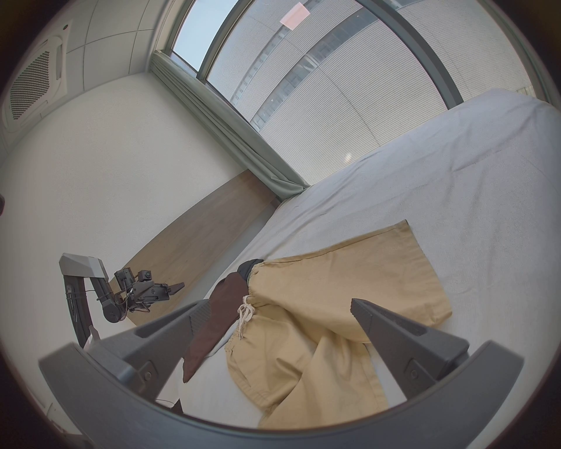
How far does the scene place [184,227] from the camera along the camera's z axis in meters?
0.923

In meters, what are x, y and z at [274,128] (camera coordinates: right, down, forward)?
(-0.032, -0.806, 1.138)

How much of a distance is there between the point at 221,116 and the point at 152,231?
107.8 cm

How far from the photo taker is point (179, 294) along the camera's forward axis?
76.3cm

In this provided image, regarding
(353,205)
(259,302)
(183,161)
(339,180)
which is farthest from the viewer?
(183,161)

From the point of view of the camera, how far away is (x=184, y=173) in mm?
1053

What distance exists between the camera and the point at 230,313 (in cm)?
44.0

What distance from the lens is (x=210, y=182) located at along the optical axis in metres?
1.168

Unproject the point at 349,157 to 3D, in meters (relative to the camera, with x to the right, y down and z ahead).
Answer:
(0.532, -0.510, 1.026)

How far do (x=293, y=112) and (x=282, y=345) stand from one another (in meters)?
1.332

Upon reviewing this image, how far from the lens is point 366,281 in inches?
9.19

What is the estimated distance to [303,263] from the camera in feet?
1.403

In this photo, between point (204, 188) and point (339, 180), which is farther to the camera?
point (204, 188)

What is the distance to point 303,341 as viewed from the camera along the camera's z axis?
20.8 cm

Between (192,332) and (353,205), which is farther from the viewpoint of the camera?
(353,205)

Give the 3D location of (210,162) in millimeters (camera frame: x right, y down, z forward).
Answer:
(-601, -548, 1216)

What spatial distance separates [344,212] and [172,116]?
1722mm

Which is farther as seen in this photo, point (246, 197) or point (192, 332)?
point (246, 197)

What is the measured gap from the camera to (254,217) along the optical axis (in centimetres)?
127.1

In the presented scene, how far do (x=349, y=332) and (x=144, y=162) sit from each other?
1.471 metres

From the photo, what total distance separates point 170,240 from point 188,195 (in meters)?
0.375

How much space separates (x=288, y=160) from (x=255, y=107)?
0.574 metres

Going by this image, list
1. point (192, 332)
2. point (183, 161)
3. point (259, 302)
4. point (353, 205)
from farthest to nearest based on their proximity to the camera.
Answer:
point (183, 161) → point (353, 205) → point (259, 302) → point (192, 332)
